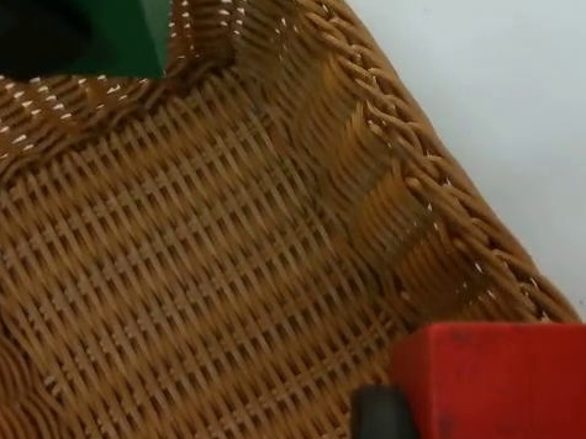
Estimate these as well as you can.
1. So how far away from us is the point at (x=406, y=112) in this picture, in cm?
25.3
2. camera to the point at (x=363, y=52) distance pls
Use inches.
10.2
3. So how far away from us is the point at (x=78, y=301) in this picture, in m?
0.288
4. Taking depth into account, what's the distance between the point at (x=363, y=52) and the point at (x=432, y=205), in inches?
2.3
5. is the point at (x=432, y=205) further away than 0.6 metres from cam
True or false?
False.
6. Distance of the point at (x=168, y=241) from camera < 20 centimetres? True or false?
False.
